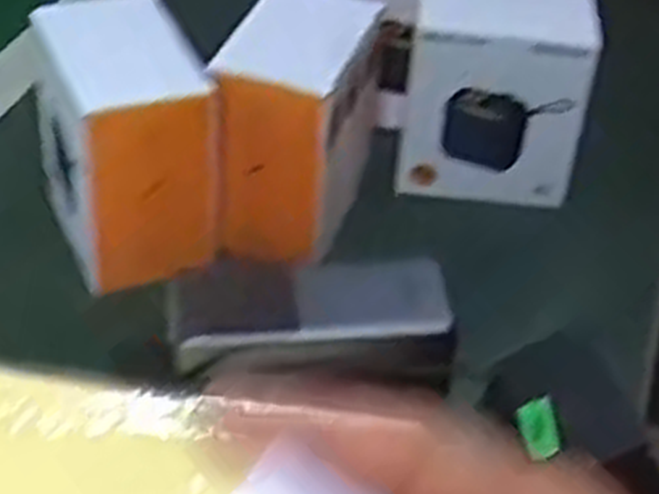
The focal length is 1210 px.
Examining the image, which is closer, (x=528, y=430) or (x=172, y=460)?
(x=528, y=430)

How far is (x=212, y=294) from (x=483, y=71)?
193mm

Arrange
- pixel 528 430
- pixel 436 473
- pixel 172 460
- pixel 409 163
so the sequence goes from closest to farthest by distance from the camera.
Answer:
pixel 436 473 < pixel 528 430 < pixel 172 460 < pixel 409 163

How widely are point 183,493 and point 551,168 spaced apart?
0.929ft

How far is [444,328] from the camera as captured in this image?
54.7 centimetres

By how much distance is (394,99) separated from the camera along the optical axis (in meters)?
0.720

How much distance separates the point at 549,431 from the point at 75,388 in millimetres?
214

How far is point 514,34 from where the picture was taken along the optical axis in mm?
646

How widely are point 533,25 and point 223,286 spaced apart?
0.229m

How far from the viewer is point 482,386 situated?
1.666 ft

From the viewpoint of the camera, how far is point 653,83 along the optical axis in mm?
1021

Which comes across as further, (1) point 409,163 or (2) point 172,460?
(1) point 409,163

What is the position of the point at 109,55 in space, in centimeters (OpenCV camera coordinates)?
(-10.6, -9.2, 58.7)

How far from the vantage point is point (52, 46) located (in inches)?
23.34

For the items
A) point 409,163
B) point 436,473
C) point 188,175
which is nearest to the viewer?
point 436,473

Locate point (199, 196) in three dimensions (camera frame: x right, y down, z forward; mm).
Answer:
(-64, -25, 600)

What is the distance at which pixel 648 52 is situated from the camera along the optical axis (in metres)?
1.002

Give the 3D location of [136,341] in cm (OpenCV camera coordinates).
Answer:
(-8.7, 4.2, 55.5)

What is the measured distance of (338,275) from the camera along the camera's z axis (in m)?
0.571

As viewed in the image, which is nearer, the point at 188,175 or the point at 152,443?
the point at 152,443

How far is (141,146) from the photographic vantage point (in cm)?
56.2

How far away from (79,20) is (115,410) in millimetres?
197

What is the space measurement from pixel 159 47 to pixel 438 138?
0.171 metres
